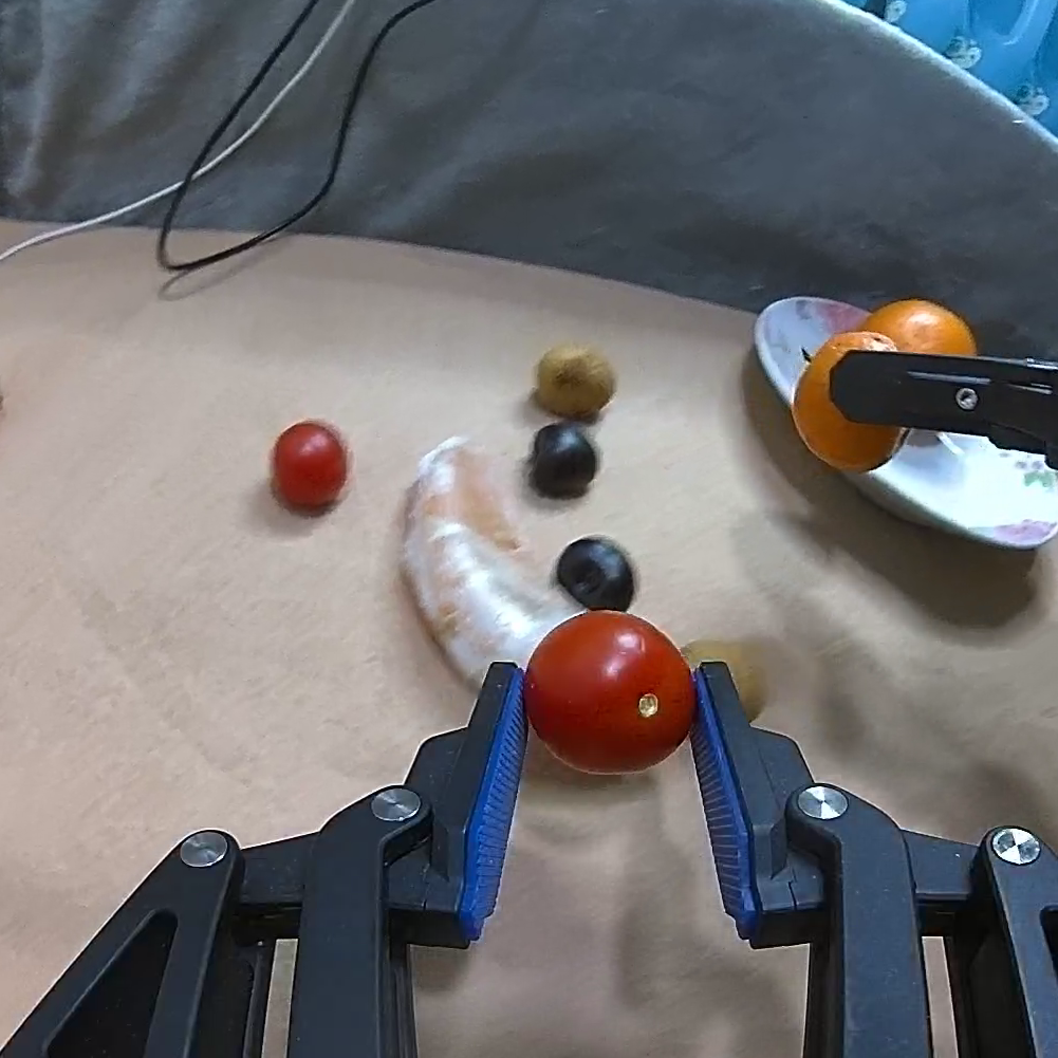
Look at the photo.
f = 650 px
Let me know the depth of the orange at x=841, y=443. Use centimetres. around 17 centimetres
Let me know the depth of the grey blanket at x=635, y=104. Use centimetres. around 26 centimetres
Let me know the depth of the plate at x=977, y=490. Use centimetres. around 29 centimetres
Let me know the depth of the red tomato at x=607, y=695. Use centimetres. around 10 centimetres
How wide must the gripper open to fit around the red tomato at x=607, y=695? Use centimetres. around 3 centimetres
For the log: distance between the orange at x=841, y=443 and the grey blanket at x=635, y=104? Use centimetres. around 20 centimetres
